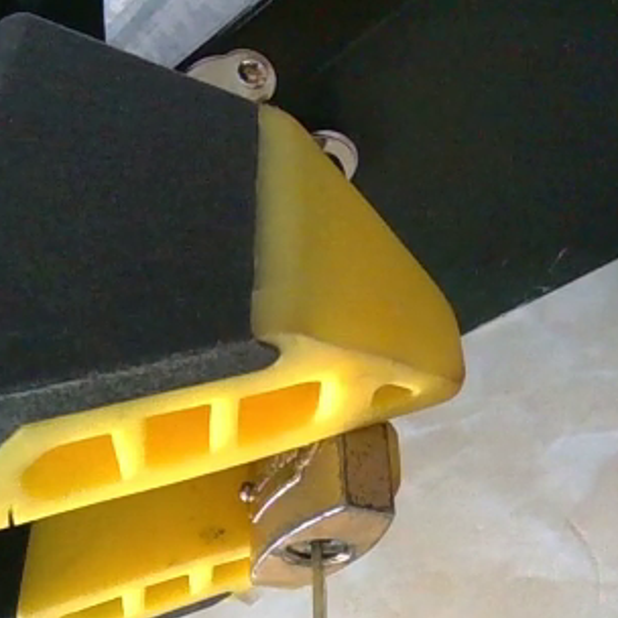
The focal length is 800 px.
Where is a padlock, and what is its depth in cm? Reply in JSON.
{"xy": [340, 505], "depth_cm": 9.5}
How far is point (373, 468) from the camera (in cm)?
9.9
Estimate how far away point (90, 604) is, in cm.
11.4
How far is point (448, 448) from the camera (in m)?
0.167
